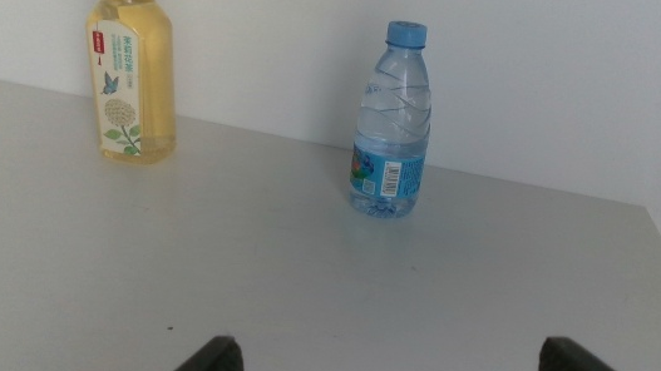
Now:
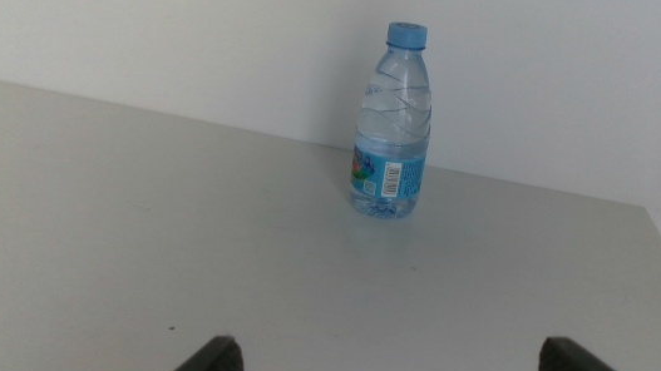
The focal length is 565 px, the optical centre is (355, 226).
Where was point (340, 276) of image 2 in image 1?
[339, 276]
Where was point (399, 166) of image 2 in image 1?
[398, 165]
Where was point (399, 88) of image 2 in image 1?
[399, 87]
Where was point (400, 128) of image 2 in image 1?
[400, 127]
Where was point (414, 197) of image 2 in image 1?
[414, 196]
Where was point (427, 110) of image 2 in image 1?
[426, 110]
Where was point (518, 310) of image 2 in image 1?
[518, 310]
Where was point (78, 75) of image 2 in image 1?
[77, 74]
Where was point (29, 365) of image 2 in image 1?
[27, 365]
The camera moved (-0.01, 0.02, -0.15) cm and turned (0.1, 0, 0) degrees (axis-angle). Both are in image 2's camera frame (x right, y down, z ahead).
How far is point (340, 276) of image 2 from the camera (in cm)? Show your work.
Same point in image 1: (339, 276)
Lens distortion: small
Corrected for the turn = (339, 276) rotated by (-0.1, 0, 0) degrees = (339, 277)
Parallax in x = 339 - 340 = -1 px, too small to triangulate
Depth by eye ≈ 43.5 cm
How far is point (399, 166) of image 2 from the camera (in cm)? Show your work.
Same point in image 1: (398, 165)
Lens distortion: small
Corrected for the turn = (398, 165) rotated by (-0.1, 0, 0) degrees = (398, 166)
Parallax in x = 398 - 399 = -1 px, too small to triangulate
Depth by eye ≈ 49.3 cm
